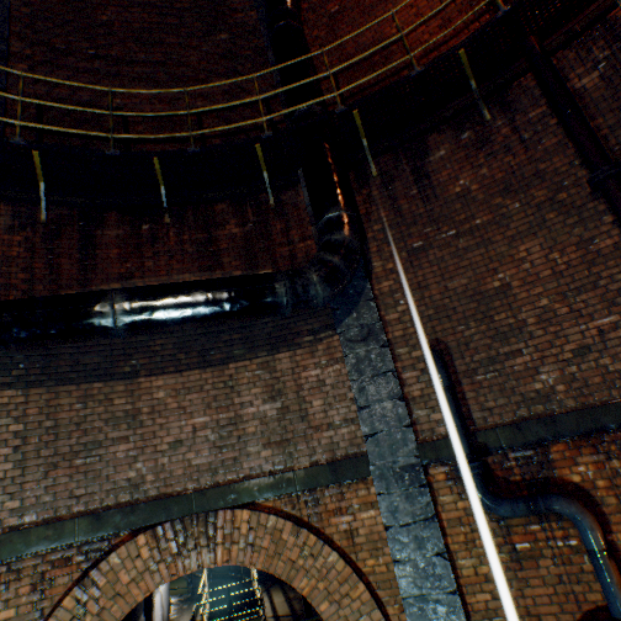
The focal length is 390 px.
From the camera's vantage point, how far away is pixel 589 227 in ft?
16.9

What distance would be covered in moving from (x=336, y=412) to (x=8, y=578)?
4367 millimetres

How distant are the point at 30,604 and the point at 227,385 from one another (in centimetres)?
332

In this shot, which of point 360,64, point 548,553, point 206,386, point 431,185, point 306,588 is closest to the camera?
point 548,553

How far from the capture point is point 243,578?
55.1ft

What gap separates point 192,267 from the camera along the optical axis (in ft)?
21.7

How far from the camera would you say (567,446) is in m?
4.84

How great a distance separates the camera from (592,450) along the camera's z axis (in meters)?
4.72

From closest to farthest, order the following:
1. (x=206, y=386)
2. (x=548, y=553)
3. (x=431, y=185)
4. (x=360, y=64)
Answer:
(x=548, y=553)
(x=206, y=386)
(x=431, y=185)
(x=360, y=64)

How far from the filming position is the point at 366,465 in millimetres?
5391

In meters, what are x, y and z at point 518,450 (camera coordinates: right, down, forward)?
(2.63, 1.78, 5.04)

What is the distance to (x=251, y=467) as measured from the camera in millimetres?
5537

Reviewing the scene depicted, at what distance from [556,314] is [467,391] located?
1.50 metres

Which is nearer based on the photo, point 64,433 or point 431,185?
point 64,433

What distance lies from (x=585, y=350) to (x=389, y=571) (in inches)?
146

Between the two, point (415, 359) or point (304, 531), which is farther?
point (415, 359)

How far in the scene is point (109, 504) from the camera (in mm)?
5024

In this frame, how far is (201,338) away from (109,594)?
11.1ft

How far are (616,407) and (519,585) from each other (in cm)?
239

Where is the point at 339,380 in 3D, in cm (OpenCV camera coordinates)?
(43, 105, 593)

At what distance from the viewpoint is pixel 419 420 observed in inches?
218

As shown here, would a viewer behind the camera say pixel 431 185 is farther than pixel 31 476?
Yes

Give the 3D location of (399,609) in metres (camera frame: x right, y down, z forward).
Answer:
(1.11, 3.72, 4.89)
